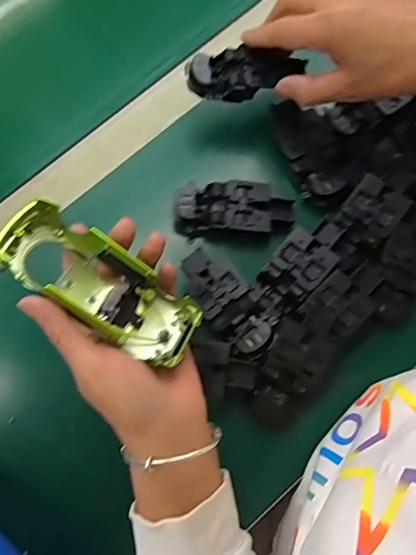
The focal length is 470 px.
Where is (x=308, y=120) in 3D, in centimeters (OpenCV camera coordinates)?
(8.7, -13.5, 41.6)

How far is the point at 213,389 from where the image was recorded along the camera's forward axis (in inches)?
13.76

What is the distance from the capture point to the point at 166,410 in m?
0.282

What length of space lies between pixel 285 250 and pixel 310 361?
0.302ft

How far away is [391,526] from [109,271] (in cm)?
22.8

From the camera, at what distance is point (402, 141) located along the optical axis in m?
0.410

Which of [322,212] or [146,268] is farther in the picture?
[322,212]

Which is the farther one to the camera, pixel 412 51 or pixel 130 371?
pixel 412 51

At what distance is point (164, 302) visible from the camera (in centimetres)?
32.4

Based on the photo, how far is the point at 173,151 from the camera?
473 mm

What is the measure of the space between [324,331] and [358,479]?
12.4cm

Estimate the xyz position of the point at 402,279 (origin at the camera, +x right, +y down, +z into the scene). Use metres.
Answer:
(0.159, 0.002, 0.386)

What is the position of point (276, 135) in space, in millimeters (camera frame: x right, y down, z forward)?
(58, -121, 407)

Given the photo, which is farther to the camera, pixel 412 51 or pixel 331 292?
pixel 331 292

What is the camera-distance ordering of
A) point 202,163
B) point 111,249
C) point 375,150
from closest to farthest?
point 111,249, point 375,150, point 202,163

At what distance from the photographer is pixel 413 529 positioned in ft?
0.730

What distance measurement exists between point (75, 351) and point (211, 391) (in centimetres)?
11.8

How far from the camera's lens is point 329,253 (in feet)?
1.248

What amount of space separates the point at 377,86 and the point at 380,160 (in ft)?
0.250

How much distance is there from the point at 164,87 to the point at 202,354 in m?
0.259

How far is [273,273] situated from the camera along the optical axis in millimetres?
382

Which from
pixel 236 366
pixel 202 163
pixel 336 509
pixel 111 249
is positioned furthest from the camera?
pixel 202 163

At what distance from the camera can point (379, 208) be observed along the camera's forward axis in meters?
0.393
